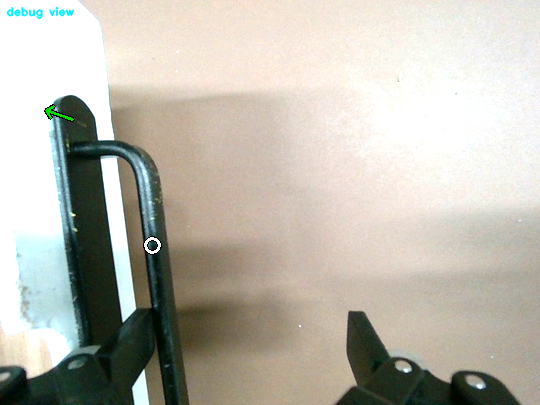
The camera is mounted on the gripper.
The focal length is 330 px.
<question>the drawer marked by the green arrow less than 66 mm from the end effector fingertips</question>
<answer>No.</answer>
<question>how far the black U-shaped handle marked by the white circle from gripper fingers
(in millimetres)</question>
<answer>66</answer>
